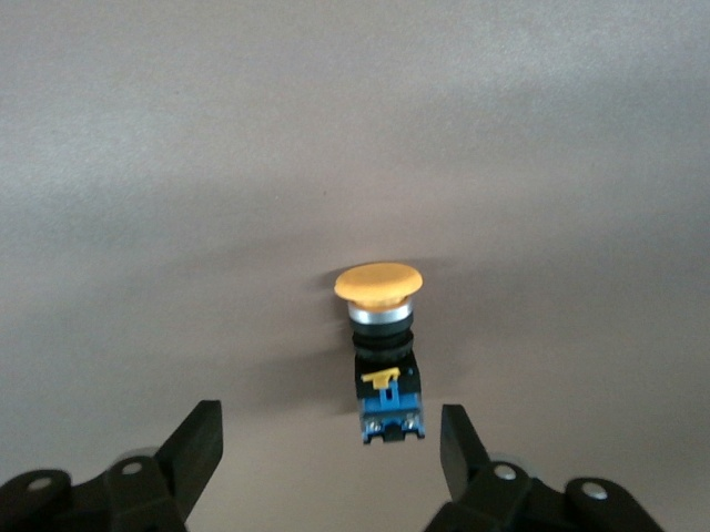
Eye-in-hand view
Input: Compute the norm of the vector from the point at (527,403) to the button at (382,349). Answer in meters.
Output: Approximately 0.097 metres.
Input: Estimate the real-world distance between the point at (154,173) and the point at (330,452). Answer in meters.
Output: 0.170 metres
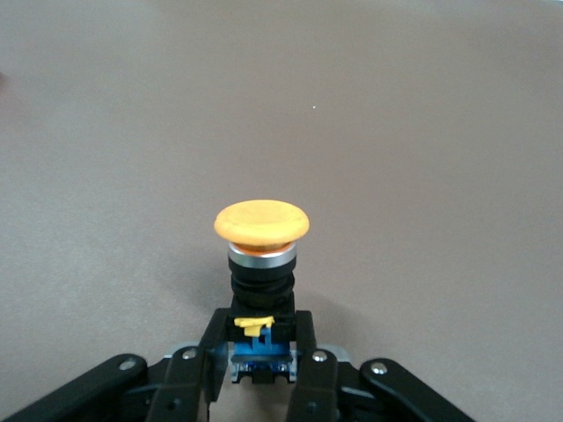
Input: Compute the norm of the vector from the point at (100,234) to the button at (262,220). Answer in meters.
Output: Approximately 0.134 metres.
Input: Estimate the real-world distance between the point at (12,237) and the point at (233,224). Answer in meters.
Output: 0.173 metres
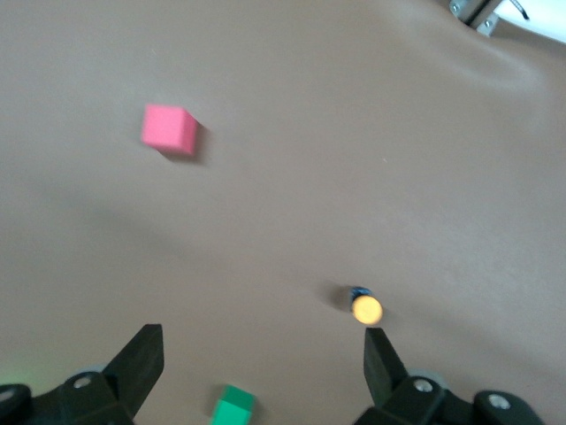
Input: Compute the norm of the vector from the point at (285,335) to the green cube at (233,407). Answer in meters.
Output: Approximately 0.130 metres.
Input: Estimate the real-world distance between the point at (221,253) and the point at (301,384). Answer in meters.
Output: 0.249 metres
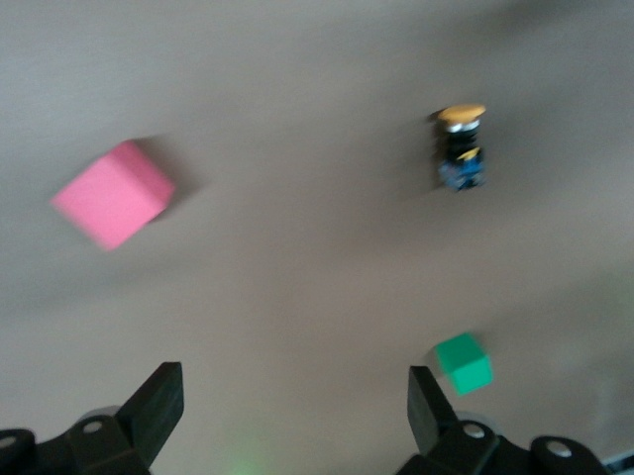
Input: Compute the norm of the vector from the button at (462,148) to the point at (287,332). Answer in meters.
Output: Approximately 0.284 metres.
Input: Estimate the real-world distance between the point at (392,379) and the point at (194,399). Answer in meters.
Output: 0.264 metres
